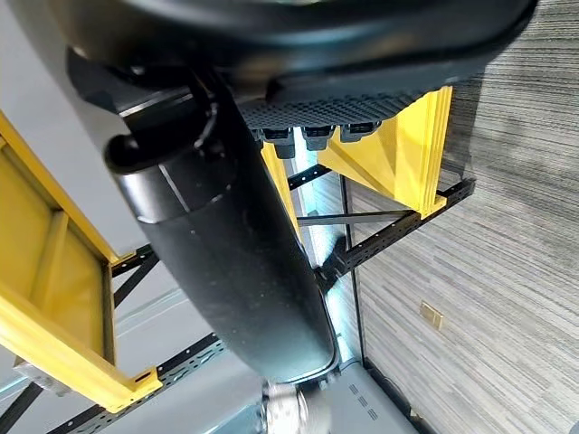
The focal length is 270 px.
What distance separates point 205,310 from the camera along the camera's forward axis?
0.069 metres

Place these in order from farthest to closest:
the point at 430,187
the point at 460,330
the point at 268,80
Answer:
the point at 460,330 > the point at 430,187 > the point at 268,80

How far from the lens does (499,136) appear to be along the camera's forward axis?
0.679 meters

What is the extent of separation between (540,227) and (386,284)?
0.739 meters

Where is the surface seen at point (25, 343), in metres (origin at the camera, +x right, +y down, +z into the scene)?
(-0.356, 0.161, 0.369)

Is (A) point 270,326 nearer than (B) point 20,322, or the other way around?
(A) point 270,326

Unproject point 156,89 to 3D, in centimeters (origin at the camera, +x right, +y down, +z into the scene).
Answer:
(-2.4, -2.4, 5.0)

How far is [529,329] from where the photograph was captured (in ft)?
2.658

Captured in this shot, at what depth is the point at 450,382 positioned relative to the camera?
4.059 ft

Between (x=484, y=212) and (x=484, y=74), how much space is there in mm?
361

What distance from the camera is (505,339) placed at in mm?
899

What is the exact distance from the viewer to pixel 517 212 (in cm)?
71.3

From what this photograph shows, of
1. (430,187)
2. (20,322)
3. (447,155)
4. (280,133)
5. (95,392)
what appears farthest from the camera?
(447,155)

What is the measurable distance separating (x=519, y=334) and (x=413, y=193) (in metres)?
0.588

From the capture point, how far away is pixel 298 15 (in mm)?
42

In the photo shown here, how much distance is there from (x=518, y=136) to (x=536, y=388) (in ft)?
2.639

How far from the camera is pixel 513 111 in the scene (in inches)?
24.99

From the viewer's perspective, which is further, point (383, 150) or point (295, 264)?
point (383, 150)

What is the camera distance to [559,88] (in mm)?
548

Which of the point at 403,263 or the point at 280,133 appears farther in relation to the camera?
the point at 403,263

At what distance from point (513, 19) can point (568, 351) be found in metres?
1.061

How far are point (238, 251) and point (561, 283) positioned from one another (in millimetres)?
947

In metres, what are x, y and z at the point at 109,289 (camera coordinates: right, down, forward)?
(-0.459, 0.167, 0.704)
